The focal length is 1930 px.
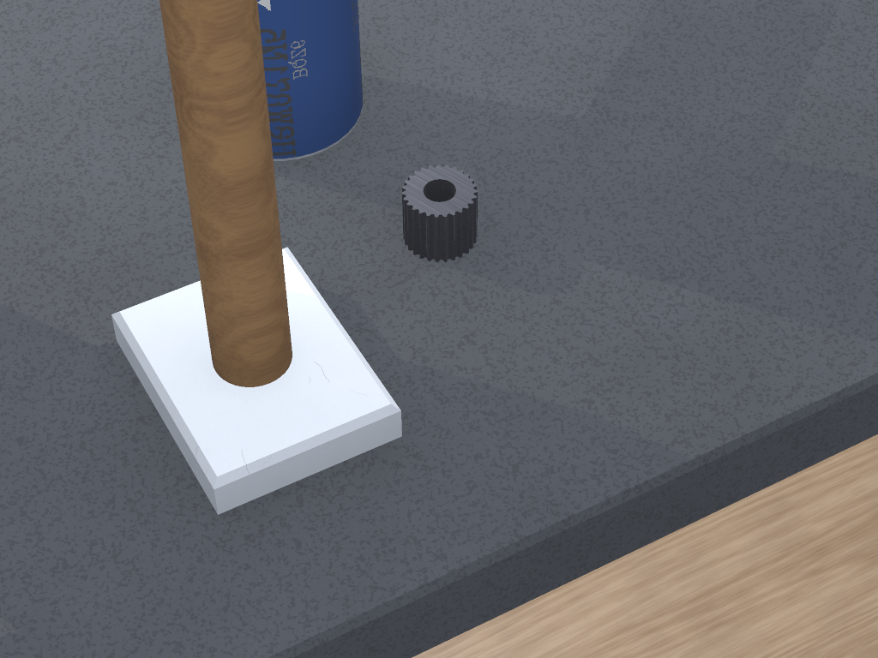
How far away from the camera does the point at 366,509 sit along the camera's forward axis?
517mm

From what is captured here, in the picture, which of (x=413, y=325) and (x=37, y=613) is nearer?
(x=37, y=613)

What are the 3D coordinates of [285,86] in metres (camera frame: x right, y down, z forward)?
(-0.046, -0.073, 0.582)

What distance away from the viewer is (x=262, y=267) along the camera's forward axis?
1.626 ft

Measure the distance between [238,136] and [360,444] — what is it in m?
0.104

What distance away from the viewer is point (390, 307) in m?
0.567

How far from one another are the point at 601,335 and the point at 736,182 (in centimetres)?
7.8

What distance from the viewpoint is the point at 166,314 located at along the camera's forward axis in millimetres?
546

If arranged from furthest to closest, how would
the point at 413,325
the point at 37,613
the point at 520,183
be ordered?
the point at 520,183 → the point at 413,325 → the point at 37,613

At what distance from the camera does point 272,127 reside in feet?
1.947

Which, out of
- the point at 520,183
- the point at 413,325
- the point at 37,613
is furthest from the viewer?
the point at 520,183

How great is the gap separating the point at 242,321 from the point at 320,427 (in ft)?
0.118

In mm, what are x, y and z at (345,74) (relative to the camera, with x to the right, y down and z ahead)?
(-29, -78, 594)

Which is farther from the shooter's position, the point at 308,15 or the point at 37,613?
the point at 308,15

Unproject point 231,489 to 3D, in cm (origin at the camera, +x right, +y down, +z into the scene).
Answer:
(-5.5, 4.2, 51.0)

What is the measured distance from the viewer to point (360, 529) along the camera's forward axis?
0.513 m

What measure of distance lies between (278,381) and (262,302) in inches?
1.26

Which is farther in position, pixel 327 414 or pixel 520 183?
pixel 520 183

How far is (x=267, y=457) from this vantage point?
51.1 cm

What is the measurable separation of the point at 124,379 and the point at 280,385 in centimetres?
5.1

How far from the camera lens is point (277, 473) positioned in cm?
51.5

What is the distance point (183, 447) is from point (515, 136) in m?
0.162

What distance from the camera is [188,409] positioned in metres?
0.522
